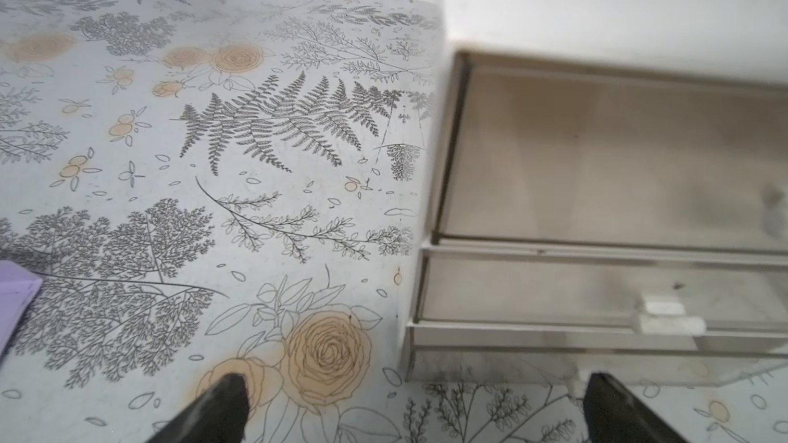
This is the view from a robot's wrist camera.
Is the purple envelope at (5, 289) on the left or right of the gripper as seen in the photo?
left
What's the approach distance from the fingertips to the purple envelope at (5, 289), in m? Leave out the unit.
0.062
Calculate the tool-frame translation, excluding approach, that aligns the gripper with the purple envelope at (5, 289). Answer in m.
left 0.191, then down 0.022
